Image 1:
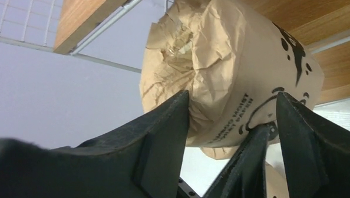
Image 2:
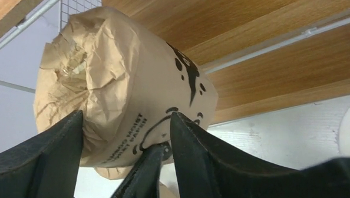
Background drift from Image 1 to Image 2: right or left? left
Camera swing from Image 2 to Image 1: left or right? left
